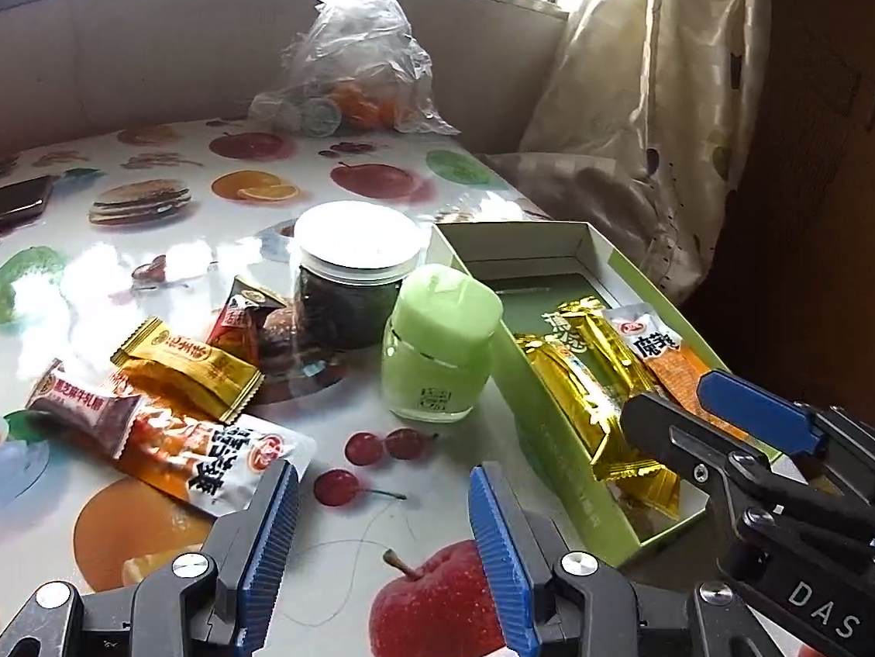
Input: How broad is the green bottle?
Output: 5.0 cm
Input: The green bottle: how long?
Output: 7.6 cm
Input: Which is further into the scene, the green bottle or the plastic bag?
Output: the plastic bag
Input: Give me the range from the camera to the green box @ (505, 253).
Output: 35.4 cm
